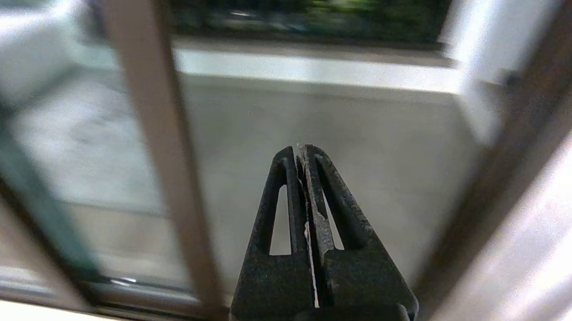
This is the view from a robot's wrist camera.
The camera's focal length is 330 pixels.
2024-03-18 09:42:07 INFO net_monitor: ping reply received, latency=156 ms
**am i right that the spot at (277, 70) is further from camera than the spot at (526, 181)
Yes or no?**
yes

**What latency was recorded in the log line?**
The recorded latency was 156 ms.

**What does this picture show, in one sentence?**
A black two-fingered gripper points toward a brown-framed opening with a grey floor beyond it and some greenery at the top, all blurred.

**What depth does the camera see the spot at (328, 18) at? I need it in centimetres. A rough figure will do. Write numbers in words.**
two hundred two centimetres

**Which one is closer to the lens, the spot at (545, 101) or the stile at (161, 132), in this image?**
the spot at (545, 101)

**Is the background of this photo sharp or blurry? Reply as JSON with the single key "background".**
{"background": "blurry"}

